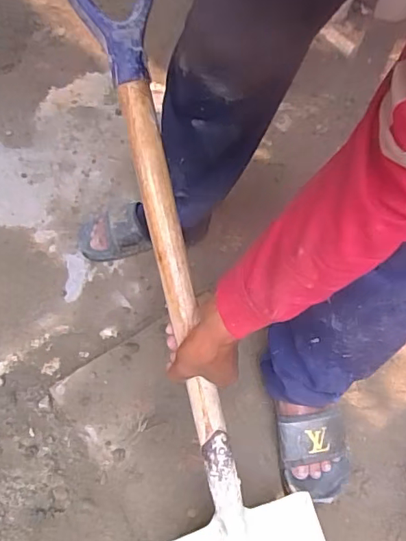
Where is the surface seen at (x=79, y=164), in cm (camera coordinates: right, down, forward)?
(-28.2, -22.9, 116.9)

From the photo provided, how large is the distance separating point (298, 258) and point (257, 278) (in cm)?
5.3

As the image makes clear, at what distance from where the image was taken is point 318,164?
1.28 meters

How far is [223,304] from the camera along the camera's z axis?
0.50m

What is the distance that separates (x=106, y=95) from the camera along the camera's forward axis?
1.33m

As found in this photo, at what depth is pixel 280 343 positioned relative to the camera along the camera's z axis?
763mm

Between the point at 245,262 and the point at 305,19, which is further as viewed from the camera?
the point at 305,19

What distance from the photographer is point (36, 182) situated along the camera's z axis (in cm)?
112.3

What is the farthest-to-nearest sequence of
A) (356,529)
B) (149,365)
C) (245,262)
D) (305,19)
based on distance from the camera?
(149,365) → (356,529) → (305,19) → (245,262)

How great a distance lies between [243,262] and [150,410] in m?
0.41

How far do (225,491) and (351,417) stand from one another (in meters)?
0.32

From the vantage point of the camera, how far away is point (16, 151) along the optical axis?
1.18m

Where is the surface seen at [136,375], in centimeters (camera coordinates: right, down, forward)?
(-11.3, 18.6, 83.2)

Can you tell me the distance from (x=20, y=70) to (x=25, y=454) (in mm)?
1085

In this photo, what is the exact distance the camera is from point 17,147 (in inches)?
47.04

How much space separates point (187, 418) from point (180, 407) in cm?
2.2

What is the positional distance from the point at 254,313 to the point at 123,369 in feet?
1.41

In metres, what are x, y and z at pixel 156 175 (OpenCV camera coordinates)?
(-0.052, -0.097, 0.558)

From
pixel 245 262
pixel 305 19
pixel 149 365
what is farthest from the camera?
pixel 149 365

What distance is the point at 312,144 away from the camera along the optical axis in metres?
1.32

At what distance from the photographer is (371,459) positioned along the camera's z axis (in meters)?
0.77

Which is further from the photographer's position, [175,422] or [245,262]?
[175,422]
